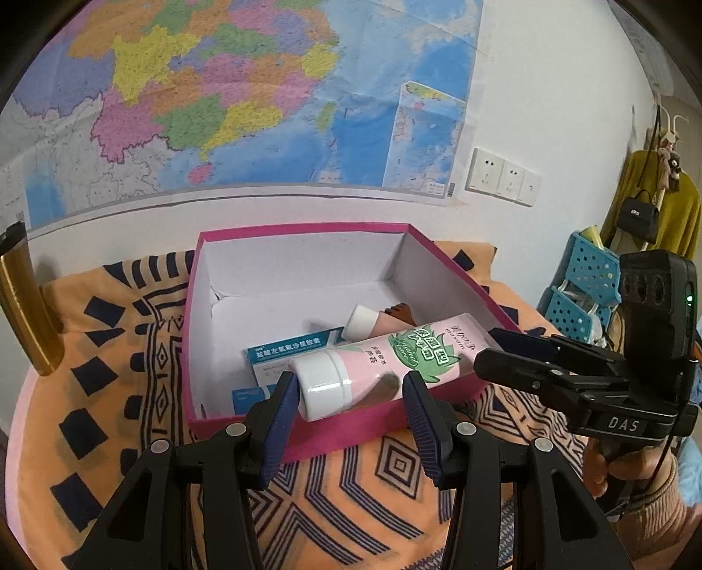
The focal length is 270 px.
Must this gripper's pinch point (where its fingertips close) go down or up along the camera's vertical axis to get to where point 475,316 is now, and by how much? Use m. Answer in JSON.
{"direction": "up", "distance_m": 0.026}

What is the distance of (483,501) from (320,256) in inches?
13.65

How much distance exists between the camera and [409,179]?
1.327 feet

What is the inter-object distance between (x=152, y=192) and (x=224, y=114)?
0.478 feet

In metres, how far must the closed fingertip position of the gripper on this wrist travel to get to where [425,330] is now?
0.058

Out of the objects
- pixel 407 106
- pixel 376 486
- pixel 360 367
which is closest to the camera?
pixel 360 367

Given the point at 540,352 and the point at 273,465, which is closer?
the point at 273,465

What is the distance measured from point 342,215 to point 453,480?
400mm

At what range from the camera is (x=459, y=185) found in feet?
1.441

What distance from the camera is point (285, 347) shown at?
280mm

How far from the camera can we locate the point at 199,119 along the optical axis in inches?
9.54

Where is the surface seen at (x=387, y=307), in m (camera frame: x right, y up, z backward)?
(0.051, 0.003, -0.393)

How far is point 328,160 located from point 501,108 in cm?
36.4

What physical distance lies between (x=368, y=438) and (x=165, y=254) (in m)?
0.356

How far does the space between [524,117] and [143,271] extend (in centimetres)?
74.8

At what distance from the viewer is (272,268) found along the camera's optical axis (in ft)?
1.140

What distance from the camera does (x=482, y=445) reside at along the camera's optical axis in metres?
0.067

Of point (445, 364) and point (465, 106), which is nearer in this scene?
point (445, 364)

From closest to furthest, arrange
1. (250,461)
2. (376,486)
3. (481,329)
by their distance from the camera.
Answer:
(250,461)
(481,329)
(376,486)

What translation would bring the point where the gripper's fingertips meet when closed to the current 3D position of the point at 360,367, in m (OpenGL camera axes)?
(0.004, 0.007, 0.003)

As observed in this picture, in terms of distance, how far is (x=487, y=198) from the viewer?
0.477 meters

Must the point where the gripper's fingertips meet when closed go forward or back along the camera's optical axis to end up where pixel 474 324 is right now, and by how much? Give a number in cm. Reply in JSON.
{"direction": "forward", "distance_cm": 5.1}

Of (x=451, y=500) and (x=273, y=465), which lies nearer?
(x=273, y=465)

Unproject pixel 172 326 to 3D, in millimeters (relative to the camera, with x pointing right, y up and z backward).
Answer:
(-239, -23, -303)

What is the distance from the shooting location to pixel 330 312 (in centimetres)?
36.4

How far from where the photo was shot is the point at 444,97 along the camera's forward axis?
321mm

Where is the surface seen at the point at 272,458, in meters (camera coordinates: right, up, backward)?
(-0.026, -0.048, -0.075)
